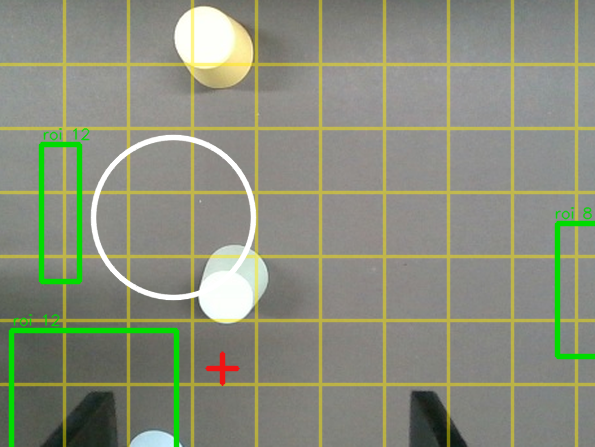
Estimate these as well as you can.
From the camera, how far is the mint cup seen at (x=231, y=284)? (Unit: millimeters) roughly 498 mm
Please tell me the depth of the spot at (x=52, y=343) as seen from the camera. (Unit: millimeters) roughly 613 mm
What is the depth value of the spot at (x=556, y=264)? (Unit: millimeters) roughly 587 mm
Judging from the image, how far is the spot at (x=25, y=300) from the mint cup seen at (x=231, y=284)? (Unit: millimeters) roughly 291 mm
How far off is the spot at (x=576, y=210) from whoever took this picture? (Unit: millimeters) roughly 576 mm
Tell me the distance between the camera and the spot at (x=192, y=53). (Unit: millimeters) roughly 471 mm
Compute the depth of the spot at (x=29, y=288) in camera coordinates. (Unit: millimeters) roughly 602 mm
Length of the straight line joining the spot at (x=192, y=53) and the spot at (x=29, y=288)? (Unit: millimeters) roughly 356 mm
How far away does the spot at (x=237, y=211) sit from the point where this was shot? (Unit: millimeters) roughly 583 mm
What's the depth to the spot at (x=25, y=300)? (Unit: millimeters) roughly 604 mm
